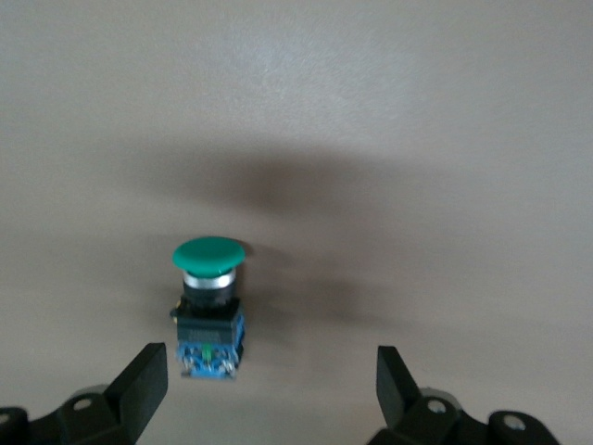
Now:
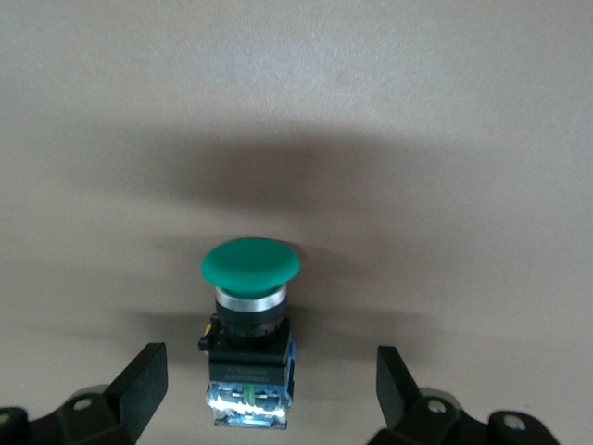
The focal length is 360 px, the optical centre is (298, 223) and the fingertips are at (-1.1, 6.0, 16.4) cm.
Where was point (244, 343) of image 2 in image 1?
[203, 312]
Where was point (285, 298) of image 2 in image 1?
[234, 280]
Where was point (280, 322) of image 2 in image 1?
[229, 297]
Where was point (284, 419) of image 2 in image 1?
[234, 373]
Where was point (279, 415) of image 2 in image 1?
[229, 369]
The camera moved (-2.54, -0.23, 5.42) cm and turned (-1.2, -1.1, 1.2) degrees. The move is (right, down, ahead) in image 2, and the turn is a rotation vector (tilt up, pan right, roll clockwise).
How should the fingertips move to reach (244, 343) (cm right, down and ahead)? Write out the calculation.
In image 1: (203, 312)
Lens distortion: small
With the camera's turn undone = (203, 312) rotated by (1.2, 1.1, -1.2) degrees = (213, 306)
Disparity in y = 306 - 343 = -37 px
Pixels from centre = 306 - 223 = 83 px
Depth = (focal length · move down - pixels from centre · move ahead) / disparity = (360 · (-0.23) - 83 · 5.42) / (-37) = (-82.8 - 449.86) / (-37) = -532.66 / (-37) = 14.4 cm
Right of the camera = (x - centre x) · depth / focal length = (244 - 298) · 14.4 / 360 = -2.2 cm
Down from the camera = (y - centre y) · depth / focal length = (343 - 223) · 14.4 / 360 = 4.8 cm
From the fingertips = (right, down, depth) - fingertips = (-2.2, 4.8, 14.4) - (-1.1, 6.0, 16.4) = (-1.1, -1.2, -2.0) cm
If I closed now, would that point be between the fingertips? maybe
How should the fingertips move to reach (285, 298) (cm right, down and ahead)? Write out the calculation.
In image 1: (234, 280)
Lens distortion: small
With the camera's turn undone = (234, 280) rotated by (1.2, 1.1, -1.2) degrees = (242, 273)
Disparity in x = 242 - 285 = -43 px
Pixels from centre = 242 - 298 = -56 px
Depth = (focal length · move right - pixels from centre · move ahead) / disparity = (360 · (-2.54) - (-56) · 5.42) / (-43) = (-914.4 - (-303.52)) / (-43) = -610.88 / (-43) = 14.2 cm
Right of the camera = (x - centre x) · depth / focal length = (285 - 298) · 14.2 / 360 = -0.5 cm
Down from the camera = (y - centre y) · depth / focal length = (298 - 223) · 14.2 / 360 = 3.0 cm
From the fingertips = (right, down, depth) - fingertips = (-0.5, 3.0, 14.2) - (-1.1, 6.0, 16.4) = (0.6, -3.0, -2.2) cm
If I closed now, would that point be between the fingertips? no
